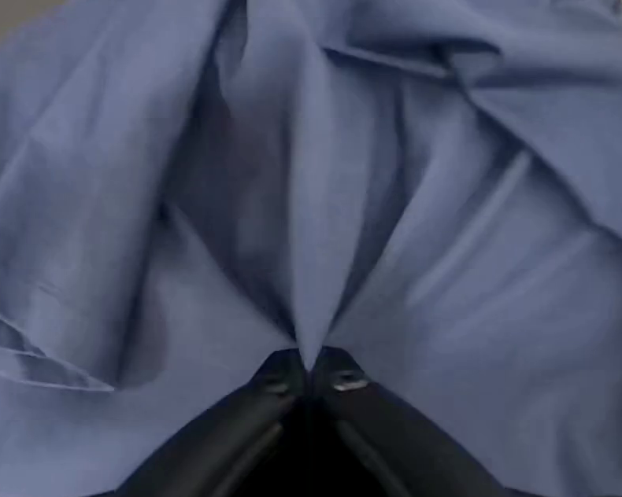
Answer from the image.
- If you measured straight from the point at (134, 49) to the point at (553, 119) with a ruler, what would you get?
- 17.3 cm
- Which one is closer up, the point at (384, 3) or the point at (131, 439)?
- The point at (131, 439)
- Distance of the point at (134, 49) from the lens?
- 15.7 cm
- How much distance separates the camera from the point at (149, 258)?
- 15.2 cm
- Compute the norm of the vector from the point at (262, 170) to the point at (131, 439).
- 10.6 cm
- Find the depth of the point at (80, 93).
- 15.1 cm
